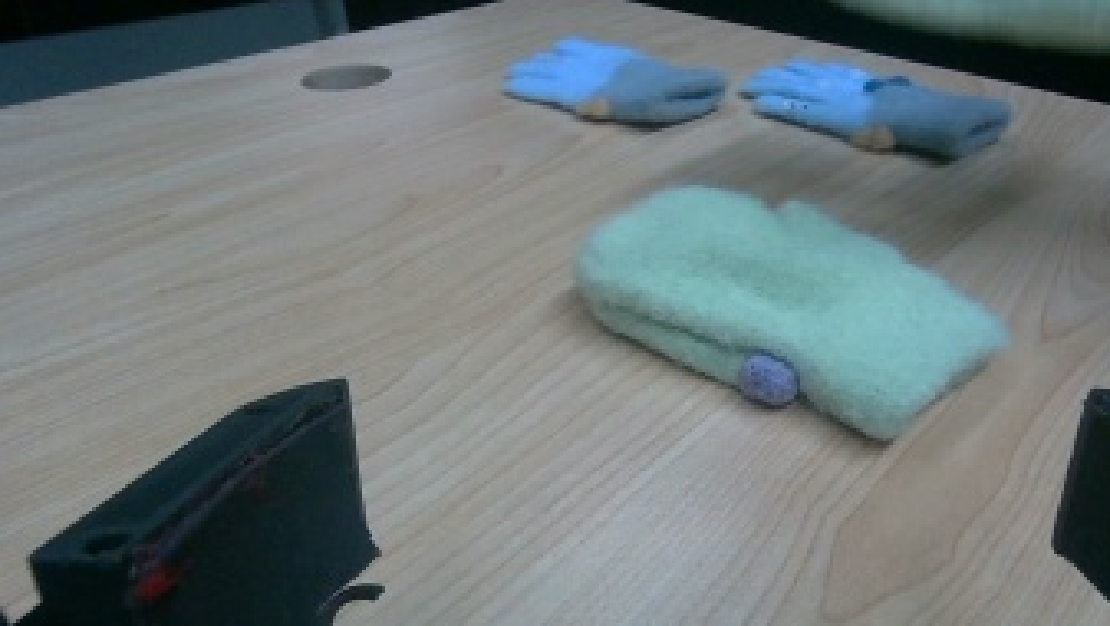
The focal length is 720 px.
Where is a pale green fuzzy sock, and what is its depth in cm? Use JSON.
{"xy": [722, 278], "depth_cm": 20.0}
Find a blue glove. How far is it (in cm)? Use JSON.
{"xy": [604, 80], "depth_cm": 37.1}
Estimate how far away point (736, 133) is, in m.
0.344
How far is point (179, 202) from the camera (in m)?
0.284
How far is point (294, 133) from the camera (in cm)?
34.3
